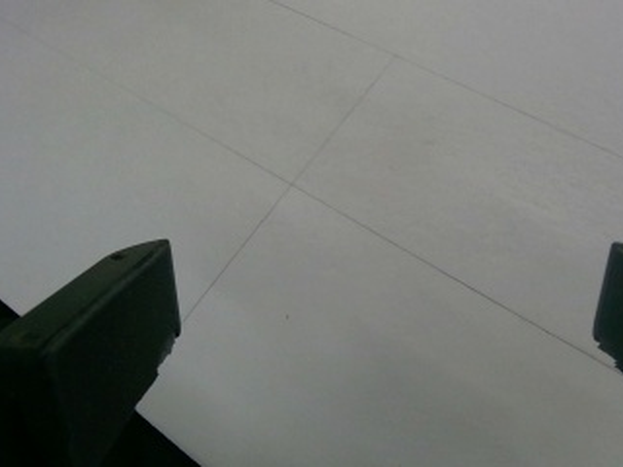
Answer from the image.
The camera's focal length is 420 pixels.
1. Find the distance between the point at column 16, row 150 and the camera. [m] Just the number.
0.217
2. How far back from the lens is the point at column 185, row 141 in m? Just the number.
0.211
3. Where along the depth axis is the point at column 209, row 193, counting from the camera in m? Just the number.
0.198
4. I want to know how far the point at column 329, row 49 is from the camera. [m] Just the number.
0.226
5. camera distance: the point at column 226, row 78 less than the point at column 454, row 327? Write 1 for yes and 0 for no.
0
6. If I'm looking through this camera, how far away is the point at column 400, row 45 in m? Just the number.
0.222
